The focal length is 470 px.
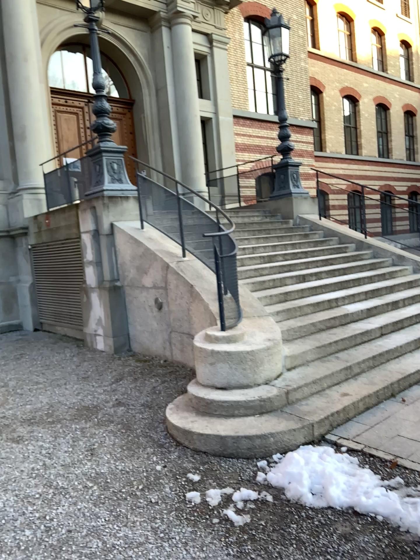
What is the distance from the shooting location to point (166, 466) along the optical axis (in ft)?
10.8

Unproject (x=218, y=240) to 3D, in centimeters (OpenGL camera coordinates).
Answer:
(9, 30, -424)

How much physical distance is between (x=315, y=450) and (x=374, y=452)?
41cm

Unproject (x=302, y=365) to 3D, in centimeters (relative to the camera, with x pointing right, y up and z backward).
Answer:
(87, -86, -437)

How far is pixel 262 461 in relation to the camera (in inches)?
128

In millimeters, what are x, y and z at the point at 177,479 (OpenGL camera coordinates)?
(-213, -1373, -3121)

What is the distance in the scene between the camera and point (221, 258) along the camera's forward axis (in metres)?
4.23

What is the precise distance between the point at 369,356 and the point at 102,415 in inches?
105

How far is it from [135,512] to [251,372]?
1.58 meters

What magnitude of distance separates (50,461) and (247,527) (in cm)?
162

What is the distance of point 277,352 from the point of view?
430 centimetres

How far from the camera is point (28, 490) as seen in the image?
3080mm

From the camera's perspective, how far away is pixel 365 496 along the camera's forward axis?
274cm

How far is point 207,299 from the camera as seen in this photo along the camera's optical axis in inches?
194

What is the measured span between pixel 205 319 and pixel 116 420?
139 centimetres

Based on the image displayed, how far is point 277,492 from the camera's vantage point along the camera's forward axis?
289 centimetres

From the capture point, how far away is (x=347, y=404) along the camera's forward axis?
3.88 m
